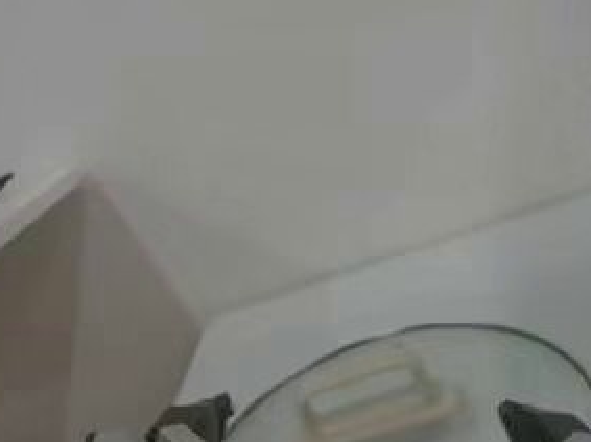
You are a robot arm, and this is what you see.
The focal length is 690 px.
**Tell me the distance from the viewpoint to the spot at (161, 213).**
29.1 inches

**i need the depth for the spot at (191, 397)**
24.3 inches

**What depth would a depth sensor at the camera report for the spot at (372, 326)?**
23.7 inches

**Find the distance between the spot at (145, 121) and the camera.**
27.9 inches

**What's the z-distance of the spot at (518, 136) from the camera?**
26.8 inches

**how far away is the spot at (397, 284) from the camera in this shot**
25.9 inches

